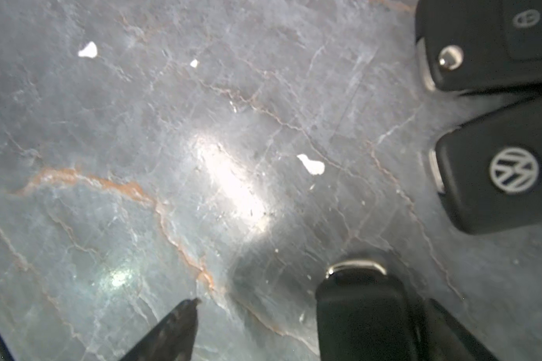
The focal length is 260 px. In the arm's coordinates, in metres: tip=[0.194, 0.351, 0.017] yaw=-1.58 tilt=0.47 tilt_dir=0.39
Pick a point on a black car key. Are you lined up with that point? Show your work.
Black car key: pixel (366, 329)
Spot straight below the gripper: (314, 291)
Offset right in the image ≈ 0.020 m
Offset up in the image ≈ -0.001 m
Image right, in the arm's axes = (cos(yaw), sin(yaw)) = (cos(-1.58), sin(-1.58)) = (-0.009, -1.000)
Image up, in the arm's axes = (-sin(yaw), cos(yaw)) = (1.000, -0.009)
Move = offset right · image right + offset up · image up = 0.020 · (-0.009, -1.000) + (-0.001) · (1.000, -0.009) = (-0.001, -0.020) m
Target = tip + move = (0.194, 0.351) + (-0.001, -0.020) = (0.193, 0.331) m
Length of the move = √((-0.001)² + (-0.020)²) = 0.02002 m
Lined up (within 0.02 m)? 0.02002 ≥ 0.02, so no
